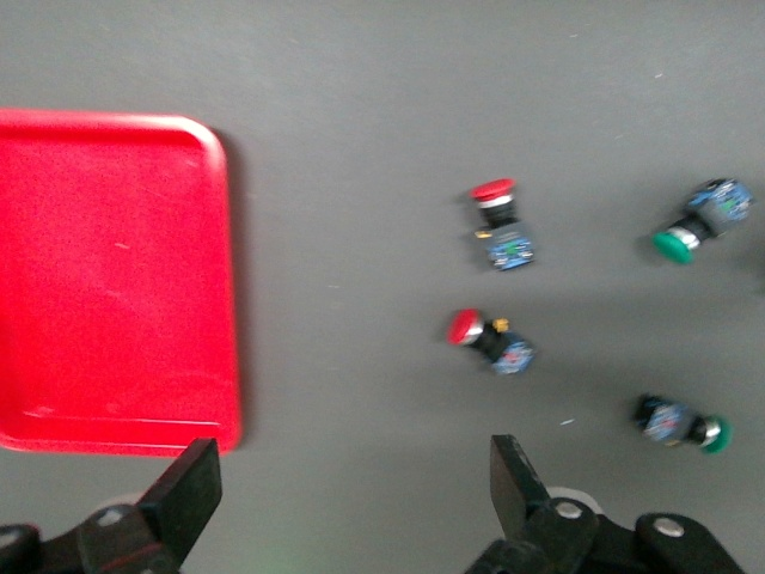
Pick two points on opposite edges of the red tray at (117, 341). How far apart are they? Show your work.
Real size ≈ 33.3 cm
Opposite edges: (120, 114), (120, 453)
Size in the image = 453 - 114 = 339 px
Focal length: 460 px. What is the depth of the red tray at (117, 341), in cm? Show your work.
Depth = focal length · real size / size in the image = 460 · 33.3 / 339 = 45.2 cm
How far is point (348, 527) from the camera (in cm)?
51.8
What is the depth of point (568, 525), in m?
0.099
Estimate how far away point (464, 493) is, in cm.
50.5
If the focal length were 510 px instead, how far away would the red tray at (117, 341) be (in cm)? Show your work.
Depth = focal length · real size / size in the image = 510 · 33.3 / 339 = 50.1 cm
